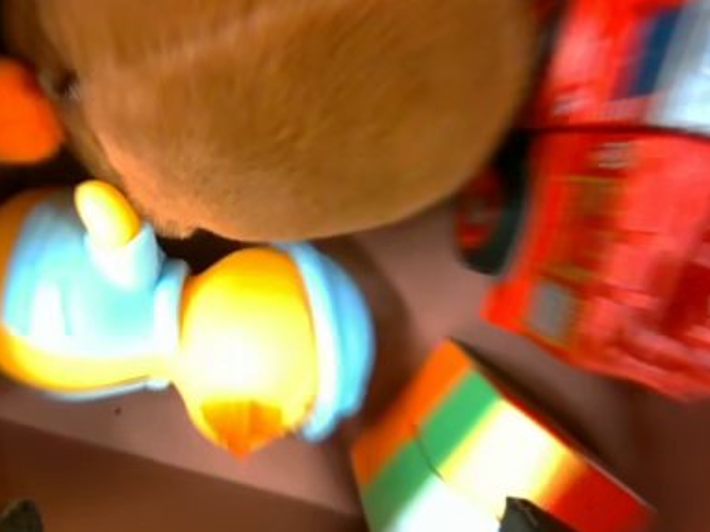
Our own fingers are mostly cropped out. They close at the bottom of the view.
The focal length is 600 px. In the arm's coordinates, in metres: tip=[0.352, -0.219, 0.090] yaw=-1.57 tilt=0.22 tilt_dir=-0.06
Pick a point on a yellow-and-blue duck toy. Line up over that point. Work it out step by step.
Yellow-and-blue duck toy: pixel (97, 323)
Where the gripper would land: (267, 405)
Gap right in the picture: about -0.039 m
Gap up in the picture: about 0.020 m
Picture right, in the arm's axes = (cos(yaw), sin(yaw)) = (cos(-1.57), sin(-1.57)) = (0.001, -1.000)
Picture up, in the arm's axes = (-sin(yaw), cos(yaw)) = (1.000, 0.001)
Move = gap right * picture right + gap up * picture up = -0.039 * (0.001, -1.000) + 0.020 * (1.000, 0.001) = (0.020, 0.039) m
New position = tip + move = (0.352, -0.219) + (0.020, 0.039) = (0.372, -0.180) m
Length of the move = sqrt(0.020^2 + 0.039^2) = 0.044 m
Lined up to begin with (within 0.02 m)? 0.044 >= 0.02, so no
